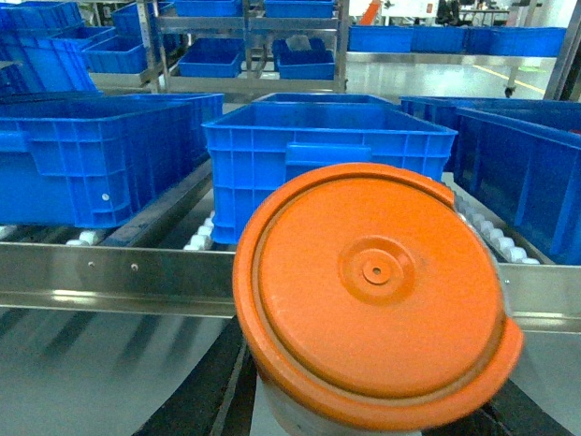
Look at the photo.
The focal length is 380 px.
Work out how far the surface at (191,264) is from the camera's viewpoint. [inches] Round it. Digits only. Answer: 19
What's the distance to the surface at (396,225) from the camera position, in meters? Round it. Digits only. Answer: 0.07
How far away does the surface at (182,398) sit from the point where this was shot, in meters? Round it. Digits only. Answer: 0.06
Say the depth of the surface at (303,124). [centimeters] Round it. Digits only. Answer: 87
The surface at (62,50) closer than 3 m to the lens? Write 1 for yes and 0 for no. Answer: 1
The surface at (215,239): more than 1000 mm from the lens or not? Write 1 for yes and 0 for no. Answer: 0
